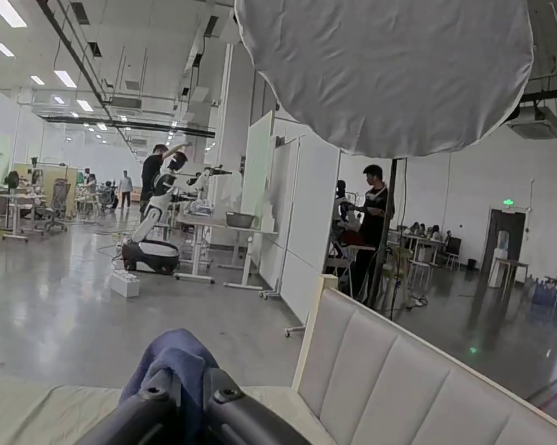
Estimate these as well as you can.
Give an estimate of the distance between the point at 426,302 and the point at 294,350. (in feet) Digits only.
9.9
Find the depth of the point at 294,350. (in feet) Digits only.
7.7
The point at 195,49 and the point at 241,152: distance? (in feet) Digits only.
8.7
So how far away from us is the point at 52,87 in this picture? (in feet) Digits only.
19.1
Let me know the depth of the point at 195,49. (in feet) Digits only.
20.1
